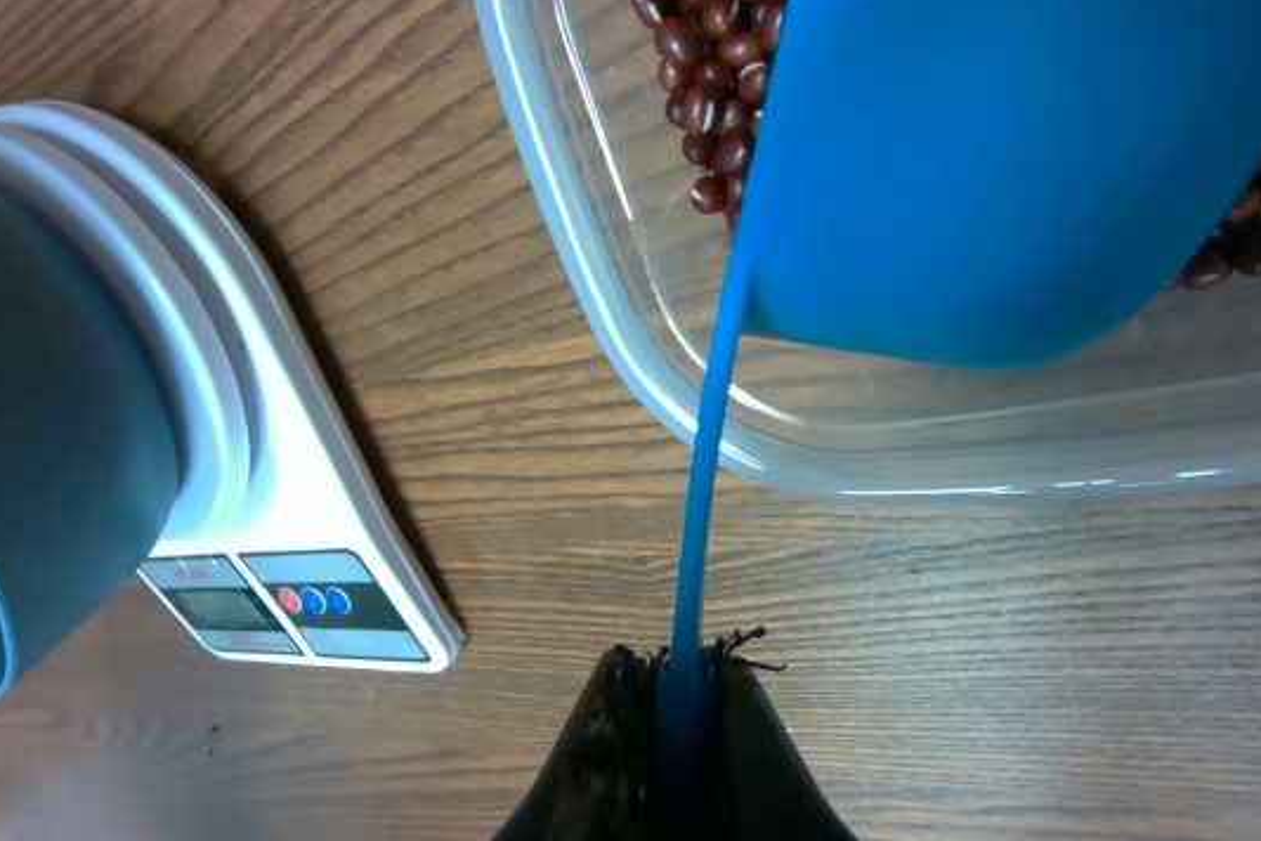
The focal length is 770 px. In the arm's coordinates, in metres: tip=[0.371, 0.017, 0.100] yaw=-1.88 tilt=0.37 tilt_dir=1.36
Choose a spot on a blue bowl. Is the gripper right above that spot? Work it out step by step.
Blue bowl: pixel (60, 426)
Going straight down, the gripper lands at: (860, 371)
Offset right in the image: about -0.184 m
Offset up in the image: about -0.014 m
Image right, in the arm's axes = (cos(yaw), sin(yaw)) = (cos(-1.88), sin(-1.88)) = (-0.304, -0.953)
Image up, in the arm's axes = (-sin(yaw), cos(yaw)) = (0.953, -0.304)
Move = offset right * image right + offset up * image up = -0.184 * (-0.304, -0.953) + (-0.014) * (0.953, -0.304) = (0.043, 0.180) m
Target = tip + move = (0.371, 0.017) + (0.043, 0.180) = (0.414, 0.197) m
Distance to move = sqrt(0.043^2 + 0.180^2) = 0.185 m
Lined up (within 0.02 m)? 0.185 >= 0.02, so no
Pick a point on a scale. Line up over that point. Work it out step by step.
Scale: pixel (286, 572)
Going straight down, the gripper lands at: (860, 371)
Offset right in the image: about -0.197 m
Offset up in the image: about -0.105 m
Image right, in the arm's axes = (cos(yaw), sin(yaw)) = (cos(-1.88), sin(-1.88)) = (-0.304, -0.953)
Image up, in the arm's axes = (-sin(yaw), cos(yaw)) = (0.953, -0.304)
Move = offset right * image right + offset up * image up = -0.197 * (-0.304, -0.953) + (-0.105) * (0.953, -0.304) = (-0.040, 0.220) m
Target = tip + move = (0.371, 0.017) + (-0.040, 0.220) = (0.331, 0.237) m
Distance to move = sqrt((-0.040)^2 + 0.220^2) = 0.224 m
Already lined up (within 0.02 m)? 0.224 >= 0.02, so no
